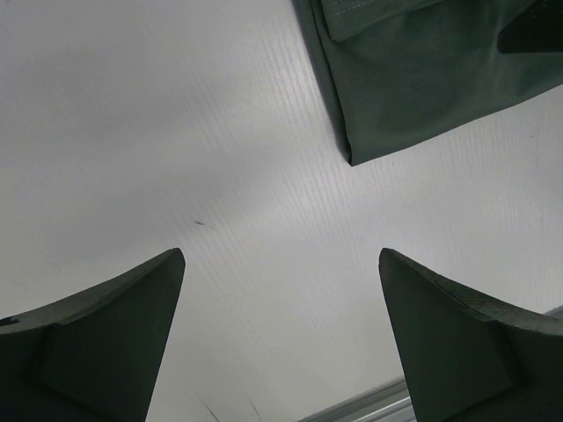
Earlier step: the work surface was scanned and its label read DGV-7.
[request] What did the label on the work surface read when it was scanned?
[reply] The label read DGV-7.
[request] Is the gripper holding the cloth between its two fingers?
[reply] No, there is nothing held between the fingers.
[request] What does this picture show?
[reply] A piece of dark green cloth lies on a pale surface near the top right, with dark gripper fingers reaching in from the bottom corners.
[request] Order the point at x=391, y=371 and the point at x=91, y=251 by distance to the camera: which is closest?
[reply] the point at x=91, y=251
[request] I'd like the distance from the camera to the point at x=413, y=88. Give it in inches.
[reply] 10.1 in
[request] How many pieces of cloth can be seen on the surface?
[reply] One piece
